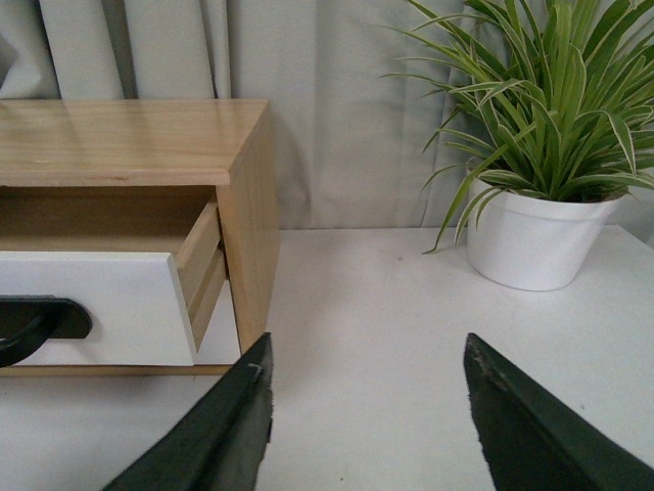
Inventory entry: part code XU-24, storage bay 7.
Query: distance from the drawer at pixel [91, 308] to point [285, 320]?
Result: Approx. 257 mm
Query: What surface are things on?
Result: Things are on a plain white surface, like a tabletop.
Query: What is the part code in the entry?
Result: The part code is XU-24.
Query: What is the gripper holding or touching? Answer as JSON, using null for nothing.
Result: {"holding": null, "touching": null}
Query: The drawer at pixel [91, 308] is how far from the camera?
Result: Approx. 221 mm
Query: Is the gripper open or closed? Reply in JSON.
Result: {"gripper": "open"}
